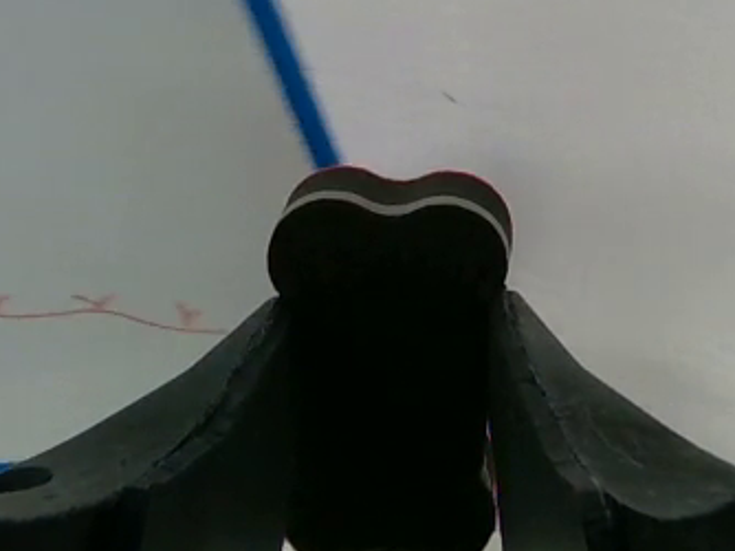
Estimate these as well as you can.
Depth to the spot at pixel (x=428, y=283), please.

14cm

Determine the distance from the small black eraser block located at (x=388, y=426) to the spot at pixel (x=216, y=391).

5cm

Now find how far the spot at pixel (x=571, y=241) is from the spot at pixel (x=428, y=78).

8cm

Measure how much further back the spot at pixel (x=606, y=177) is relative to the small black eraser block located at (x=388, y=426).

13cm

